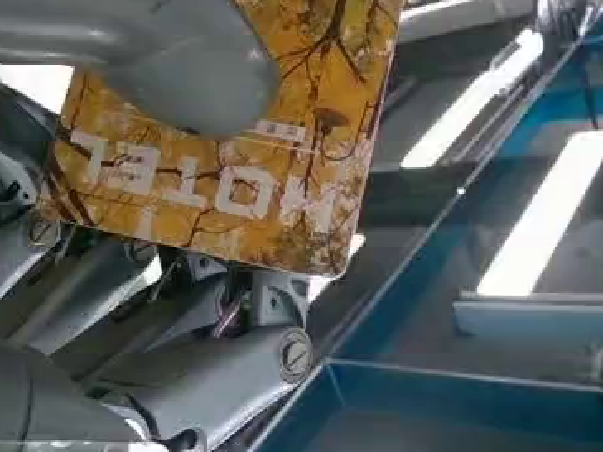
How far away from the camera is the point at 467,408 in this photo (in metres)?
2.329

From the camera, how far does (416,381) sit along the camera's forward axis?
2386mm

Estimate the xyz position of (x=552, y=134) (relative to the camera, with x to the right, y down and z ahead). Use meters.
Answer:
(1.377, -0.507, 4.025)

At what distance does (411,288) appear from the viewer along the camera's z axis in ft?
9.658

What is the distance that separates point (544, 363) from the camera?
8.420ft

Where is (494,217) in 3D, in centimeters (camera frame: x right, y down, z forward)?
(92.7, -4.3, 353.3)

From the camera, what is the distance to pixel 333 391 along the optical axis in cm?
260.3

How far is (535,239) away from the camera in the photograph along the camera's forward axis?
298.4 centimetres

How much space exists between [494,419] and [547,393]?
0.727 ft

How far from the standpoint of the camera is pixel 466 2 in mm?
6131

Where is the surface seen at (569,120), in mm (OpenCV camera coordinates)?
(1523, -612, 4176)

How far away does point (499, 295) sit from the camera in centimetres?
270.0

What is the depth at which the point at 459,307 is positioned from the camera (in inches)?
105.53
